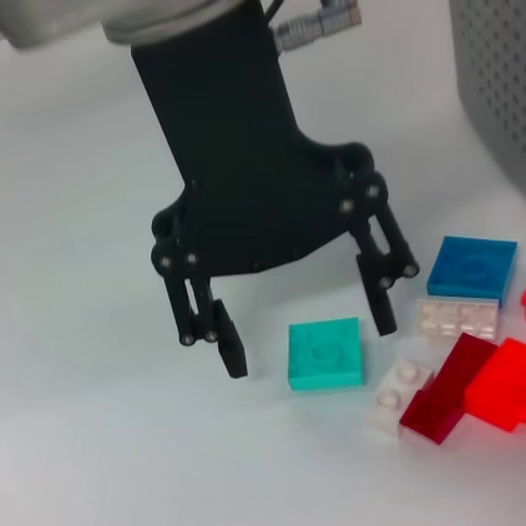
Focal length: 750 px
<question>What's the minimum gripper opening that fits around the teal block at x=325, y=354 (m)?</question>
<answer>About 0.033 meters, judging by the image.</answer>
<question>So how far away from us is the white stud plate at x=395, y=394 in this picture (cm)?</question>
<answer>Maybe 31.5 centimeters.</answer>
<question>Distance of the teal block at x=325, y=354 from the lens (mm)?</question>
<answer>Looks like 336 millimeters.</answer>
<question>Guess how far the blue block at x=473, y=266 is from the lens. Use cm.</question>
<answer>I'd estimate 33.7 centimeters.</answer>
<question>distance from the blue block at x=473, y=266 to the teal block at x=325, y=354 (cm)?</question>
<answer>roughly 7.6 centimeters</answer>
